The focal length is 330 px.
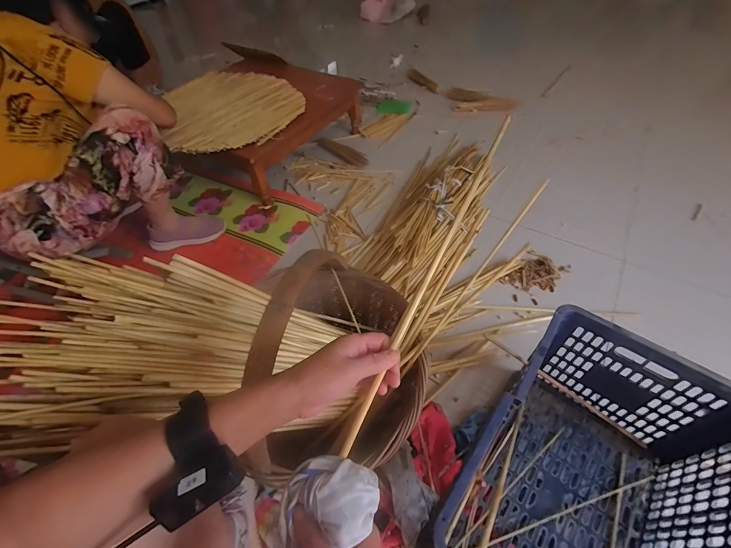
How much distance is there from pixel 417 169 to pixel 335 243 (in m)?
0.561

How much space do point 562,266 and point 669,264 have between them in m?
0.494

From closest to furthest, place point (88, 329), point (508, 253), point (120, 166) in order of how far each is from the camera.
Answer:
point (88, 329)
point (120, 166)
point (508, 253)

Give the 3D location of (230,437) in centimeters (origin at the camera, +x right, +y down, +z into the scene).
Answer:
(-12.5, 15.2, 31.1)

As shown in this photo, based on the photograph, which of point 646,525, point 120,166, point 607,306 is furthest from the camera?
point 607,306

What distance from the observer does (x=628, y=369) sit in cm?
64.4

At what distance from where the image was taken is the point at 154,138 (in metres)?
0.889

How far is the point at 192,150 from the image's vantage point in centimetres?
115.0

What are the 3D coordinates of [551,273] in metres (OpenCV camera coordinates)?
(0.573, -0.003, 1.028)

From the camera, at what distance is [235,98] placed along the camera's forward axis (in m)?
1.328

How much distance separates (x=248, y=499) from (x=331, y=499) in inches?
18.82

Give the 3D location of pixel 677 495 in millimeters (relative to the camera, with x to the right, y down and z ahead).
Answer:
(556, 394, 597)

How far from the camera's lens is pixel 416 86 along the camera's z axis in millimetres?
1953

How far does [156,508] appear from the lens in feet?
0.878

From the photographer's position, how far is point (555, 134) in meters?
1.607

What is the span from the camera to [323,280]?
80.4 centimetres

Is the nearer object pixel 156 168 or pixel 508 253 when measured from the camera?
pixel 156 168

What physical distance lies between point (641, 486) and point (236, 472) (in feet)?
2.665

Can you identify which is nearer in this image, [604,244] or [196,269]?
[196,269]

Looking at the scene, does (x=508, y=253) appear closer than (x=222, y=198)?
Yes

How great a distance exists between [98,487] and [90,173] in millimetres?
861

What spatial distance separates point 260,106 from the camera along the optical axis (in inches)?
50.37

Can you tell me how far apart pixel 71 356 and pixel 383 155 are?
133.1cm
